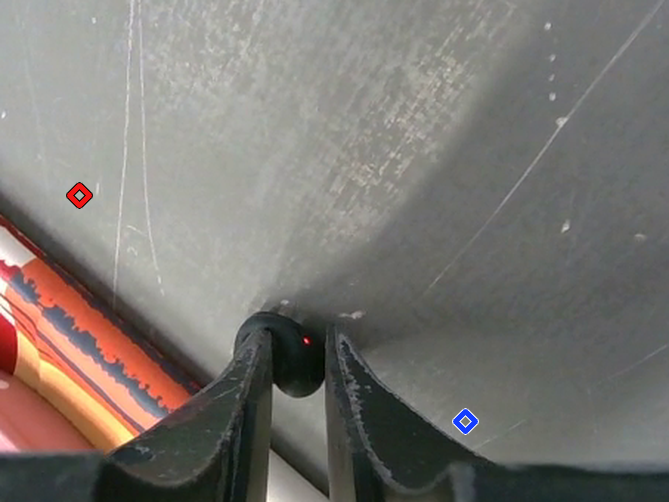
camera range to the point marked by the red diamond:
6.6 in
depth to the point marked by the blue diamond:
5.7 in
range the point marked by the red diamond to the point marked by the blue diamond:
4.9 in
